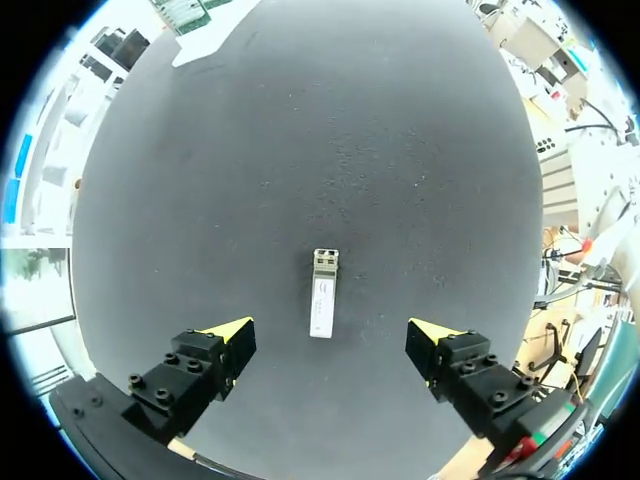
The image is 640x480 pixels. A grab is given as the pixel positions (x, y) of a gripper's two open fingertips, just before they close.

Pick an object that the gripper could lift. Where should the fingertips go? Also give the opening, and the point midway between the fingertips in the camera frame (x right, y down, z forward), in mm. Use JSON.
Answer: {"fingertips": [[295, 292], [353, 295]], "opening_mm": 36, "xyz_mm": [-4, 31, 130]}

